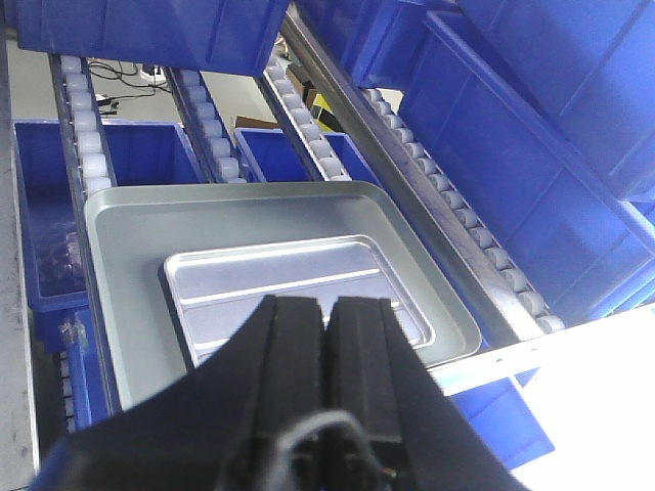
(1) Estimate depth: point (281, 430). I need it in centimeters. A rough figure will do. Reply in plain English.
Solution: Roughly 7 centimetres.
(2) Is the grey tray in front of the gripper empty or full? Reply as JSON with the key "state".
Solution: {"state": "empty"}
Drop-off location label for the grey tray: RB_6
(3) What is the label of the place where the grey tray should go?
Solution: RB_6
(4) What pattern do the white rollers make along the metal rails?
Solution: They form straight, evenly spaced rows along the rails.
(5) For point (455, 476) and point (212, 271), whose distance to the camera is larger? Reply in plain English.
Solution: Point (212, 271) is further away.
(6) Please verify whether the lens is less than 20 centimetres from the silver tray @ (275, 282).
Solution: No
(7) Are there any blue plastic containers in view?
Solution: Yes, there are.
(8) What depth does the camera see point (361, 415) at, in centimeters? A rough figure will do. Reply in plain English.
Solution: It's roughly 7 centimetres from the lens.
